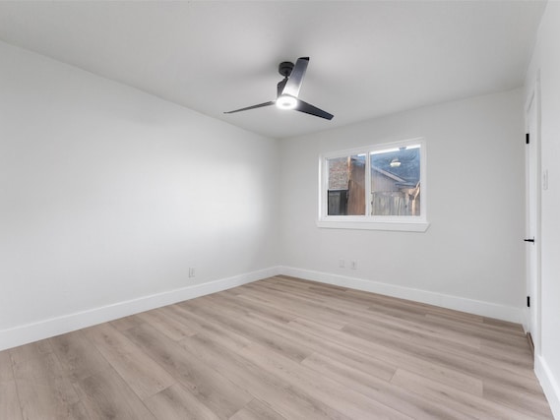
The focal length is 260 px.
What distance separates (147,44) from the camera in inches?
84.9

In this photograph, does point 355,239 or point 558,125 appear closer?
point 558,125

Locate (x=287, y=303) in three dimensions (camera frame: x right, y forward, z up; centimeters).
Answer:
(10, 333, -121)

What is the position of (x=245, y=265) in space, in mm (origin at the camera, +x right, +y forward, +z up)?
(-582, 4309, -924)

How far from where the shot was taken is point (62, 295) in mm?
2408

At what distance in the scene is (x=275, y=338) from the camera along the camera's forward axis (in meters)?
2.39

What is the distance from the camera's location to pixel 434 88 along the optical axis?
289cm

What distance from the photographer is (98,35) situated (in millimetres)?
2048

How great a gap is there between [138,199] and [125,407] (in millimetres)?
2076

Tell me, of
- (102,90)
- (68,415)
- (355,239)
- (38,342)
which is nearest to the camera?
(68,415)

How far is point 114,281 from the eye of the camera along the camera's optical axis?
2762mm

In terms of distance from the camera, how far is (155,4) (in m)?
1.75

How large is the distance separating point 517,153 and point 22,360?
500cm

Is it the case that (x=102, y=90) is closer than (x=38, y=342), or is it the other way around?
(x=38, y=342)

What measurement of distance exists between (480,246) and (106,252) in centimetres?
419

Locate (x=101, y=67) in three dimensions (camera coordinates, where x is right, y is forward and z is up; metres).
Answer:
(-1.75, 2.50, 1.40)

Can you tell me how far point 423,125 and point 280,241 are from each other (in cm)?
298

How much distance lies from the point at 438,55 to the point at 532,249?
1954 millimetres

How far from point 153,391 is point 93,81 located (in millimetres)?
2906

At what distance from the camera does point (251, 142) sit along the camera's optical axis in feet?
14.6

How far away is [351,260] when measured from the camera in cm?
403

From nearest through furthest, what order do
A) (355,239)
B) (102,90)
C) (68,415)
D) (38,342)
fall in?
1. (68,415)
2. (38,342)
3. (102,90)
4. (355,239)

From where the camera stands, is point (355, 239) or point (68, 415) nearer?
point (68, 415)
